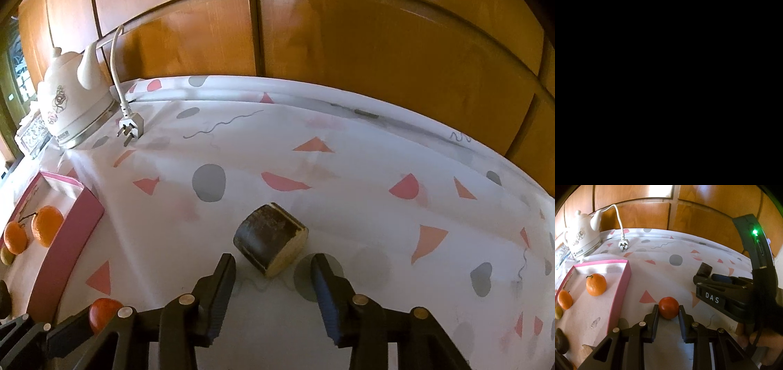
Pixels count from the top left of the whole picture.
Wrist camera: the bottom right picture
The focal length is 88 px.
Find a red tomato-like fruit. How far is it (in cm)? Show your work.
Location: (668, 309)
Endpoints: (658, 309), (679, 307)
Apparent size = sqrt((679 - 658)**2 + (309 - 307)**2) = 21 px
True size ~ 2.6 cm
Distance = focal length * true size / apparent size = 88 * 2.6 / 21 = 10.9 cm
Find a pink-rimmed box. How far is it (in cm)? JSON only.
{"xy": [617, 293], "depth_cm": 10.1}
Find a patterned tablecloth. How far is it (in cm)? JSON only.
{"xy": [683, 273], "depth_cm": 18.2}
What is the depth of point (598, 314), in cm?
9.8
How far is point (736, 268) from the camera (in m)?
0.207
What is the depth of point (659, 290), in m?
0.147
